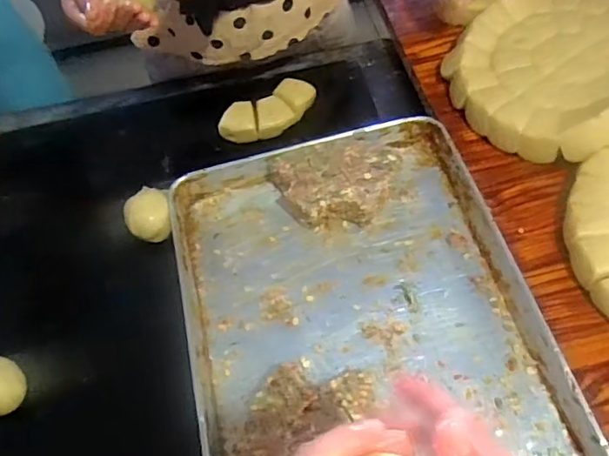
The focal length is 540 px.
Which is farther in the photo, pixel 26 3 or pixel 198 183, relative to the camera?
pixel 26 3

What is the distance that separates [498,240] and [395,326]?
170mm

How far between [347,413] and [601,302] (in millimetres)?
313

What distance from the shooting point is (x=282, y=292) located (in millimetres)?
714

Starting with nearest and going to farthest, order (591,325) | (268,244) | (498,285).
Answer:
(591,325), (498,285), (268,244)

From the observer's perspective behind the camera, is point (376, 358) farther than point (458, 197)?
No

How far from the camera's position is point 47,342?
0.787 meters

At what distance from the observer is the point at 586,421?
1.848ft

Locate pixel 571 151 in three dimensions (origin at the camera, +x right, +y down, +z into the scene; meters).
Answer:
(0.349, -0.100, 0.712)

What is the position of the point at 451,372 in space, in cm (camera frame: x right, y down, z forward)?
(17.4, 17.0, 64.4)

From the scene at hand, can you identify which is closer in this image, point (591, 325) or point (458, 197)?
point (591, 325)

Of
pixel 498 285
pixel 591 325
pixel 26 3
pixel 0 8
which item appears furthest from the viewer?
pixel 26 3

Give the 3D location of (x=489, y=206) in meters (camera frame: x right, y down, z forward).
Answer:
(0.239, -0.028, 0.703)

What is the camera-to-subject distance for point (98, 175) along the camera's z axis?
35.02 inches

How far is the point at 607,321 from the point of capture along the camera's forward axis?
616 millimetres

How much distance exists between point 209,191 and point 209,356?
248mm

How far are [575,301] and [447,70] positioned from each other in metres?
0.382

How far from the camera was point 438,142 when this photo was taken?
79.1 cm

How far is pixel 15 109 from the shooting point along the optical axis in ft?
2.984

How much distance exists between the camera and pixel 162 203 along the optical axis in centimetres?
74.9

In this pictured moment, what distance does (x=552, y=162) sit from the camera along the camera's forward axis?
726mm

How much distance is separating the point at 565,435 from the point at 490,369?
0.100 metres

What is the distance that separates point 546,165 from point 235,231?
43.9 cm
